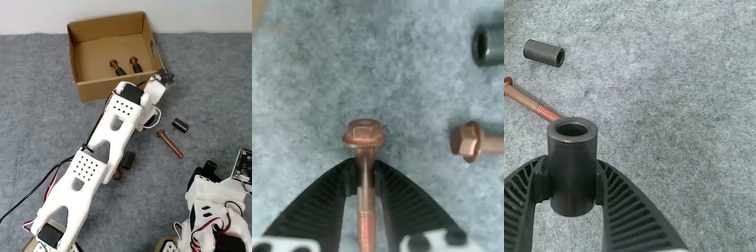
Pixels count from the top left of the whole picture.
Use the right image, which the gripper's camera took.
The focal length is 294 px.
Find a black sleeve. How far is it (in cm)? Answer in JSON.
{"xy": [571, 147], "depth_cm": 11.1}
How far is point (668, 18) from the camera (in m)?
0.276
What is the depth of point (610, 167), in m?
0.124
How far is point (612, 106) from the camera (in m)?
0.253
